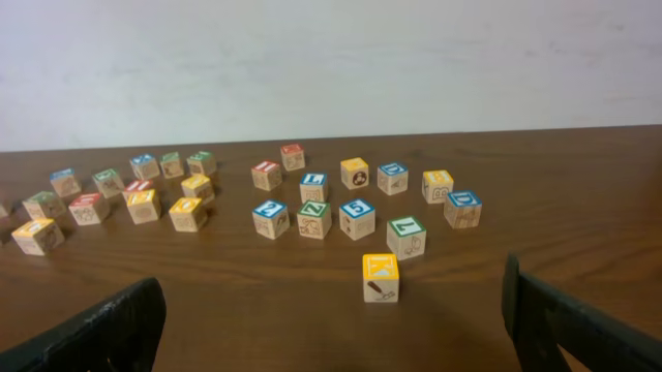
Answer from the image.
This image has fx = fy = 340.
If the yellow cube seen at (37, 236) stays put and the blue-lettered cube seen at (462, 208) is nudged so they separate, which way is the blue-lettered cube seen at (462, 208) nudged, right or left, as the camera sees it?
right
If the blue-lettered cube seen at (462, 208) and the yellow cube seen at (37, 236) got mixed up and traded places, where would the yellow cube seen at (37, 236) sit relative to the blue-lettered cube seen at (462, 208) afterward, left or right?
right
